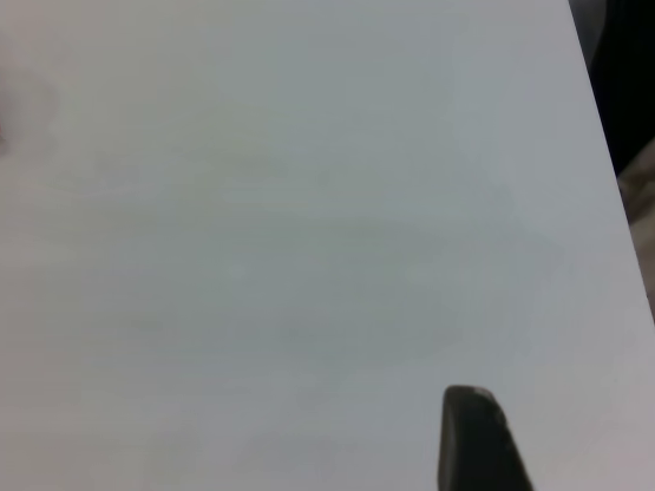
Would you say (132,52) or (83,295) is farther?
(132,52)

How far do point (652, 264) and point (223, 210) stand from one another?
0.485 metres

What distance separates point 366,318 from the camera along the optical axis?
0.503 metres

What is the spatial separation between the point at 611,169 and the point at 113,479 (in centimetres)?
43.9

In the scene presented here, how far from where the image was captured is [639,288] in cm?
53.5

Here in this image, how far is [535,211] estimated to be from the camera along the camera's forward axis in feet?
1.843

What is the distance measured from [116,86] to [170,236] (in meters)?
0.152

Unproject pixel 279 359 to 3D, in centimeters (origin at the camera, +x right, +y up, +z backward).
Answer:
(-3.3, -7.7, -48.2)

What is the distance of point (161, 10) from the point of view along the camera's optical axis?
2.079ft

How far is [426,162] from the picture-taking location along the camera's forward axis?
57.7 cm

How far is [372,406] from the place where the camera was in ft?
1.550

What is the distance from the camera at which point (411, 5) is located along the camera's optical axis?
66.6 centimetres

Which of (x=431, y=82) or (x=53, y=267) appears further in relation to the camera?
(x=431, y=82)

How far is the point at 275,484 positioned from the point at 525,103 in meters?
0.377

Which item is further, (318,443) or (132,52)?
(132,52)

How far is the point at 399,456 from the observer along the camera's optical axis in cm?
45.8

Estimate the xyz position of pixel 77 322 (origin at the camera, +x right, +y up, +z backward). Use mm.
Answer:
(-169, -52, -482)

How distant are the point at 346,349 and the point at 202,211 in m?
0.150

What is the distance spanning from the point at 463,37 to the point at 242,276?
31.1cm

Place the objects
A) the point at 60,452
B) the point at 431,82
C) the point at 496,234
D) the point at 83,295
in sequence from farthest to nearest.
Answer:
the point at 431,82
the point at 496,234
the point at 83,295
the point at 60,452

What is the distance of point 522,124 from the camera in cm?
60.5

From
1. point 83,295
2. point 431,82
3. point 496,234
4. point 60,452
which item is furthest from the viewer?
point 431,82

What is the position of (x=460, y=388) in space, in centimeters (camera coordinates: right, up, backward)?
(8.8, -9.5, -48.2)
